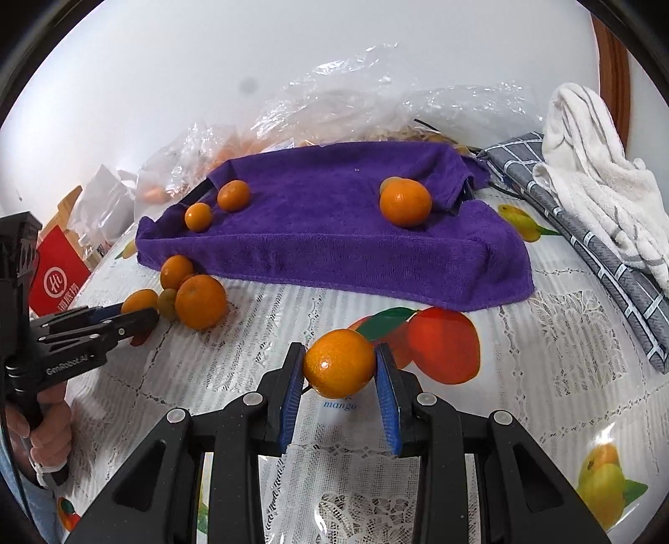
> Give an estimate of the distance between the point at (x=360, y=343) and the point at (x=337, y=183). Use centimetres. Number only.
22.4
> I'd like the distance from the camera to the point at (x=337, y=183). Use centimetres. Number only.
28.3
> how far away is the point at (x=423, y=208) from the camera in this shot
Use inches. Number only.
7.2
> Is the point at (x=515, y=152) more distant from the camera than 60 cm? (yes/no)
no
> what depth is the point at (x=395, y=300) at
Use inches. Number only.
6.4
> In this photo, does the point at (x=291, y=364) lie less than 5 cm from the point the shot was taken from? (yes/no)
no
